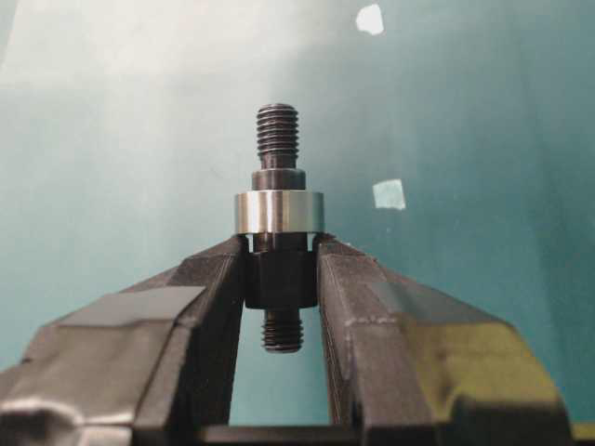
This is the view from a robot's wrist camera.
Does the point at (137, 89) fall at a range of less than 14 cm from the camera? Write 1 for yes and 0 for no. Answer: 0
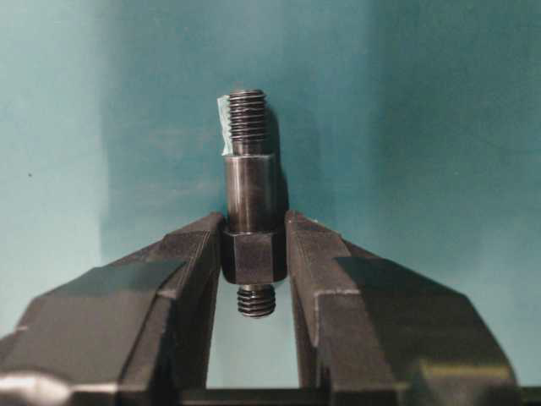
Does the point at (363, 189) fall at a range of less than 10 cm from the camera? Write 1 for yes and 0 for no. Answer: 0
